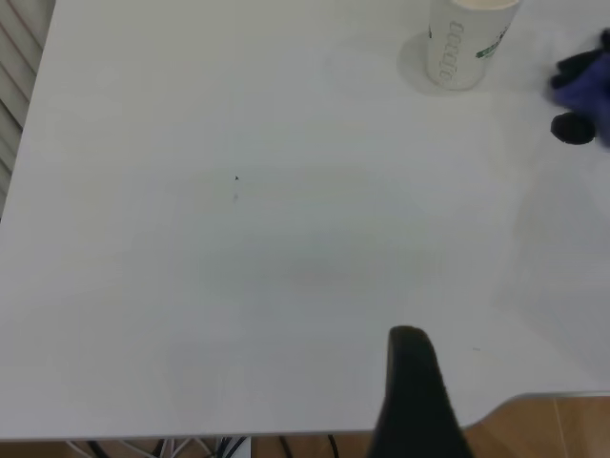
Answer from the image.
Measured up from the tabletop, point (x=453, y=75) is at 25 mm.
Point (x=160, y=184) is 0 mm above the tabletop.
